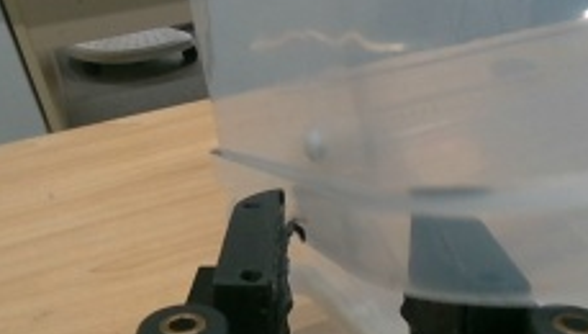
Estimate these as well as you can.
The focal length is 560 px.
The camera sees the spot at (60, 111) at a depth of 152.0 centimeters.
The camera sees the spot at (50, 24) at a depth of 131.2 centimeters.
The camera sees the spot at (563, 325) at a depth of 7.1 centimeters.
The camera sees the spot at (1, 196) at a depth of 39.7 centimeters.
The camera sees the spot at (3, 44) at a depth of 126.9 centimeters.
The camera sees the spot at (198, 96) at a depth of 175.2 centimeters.
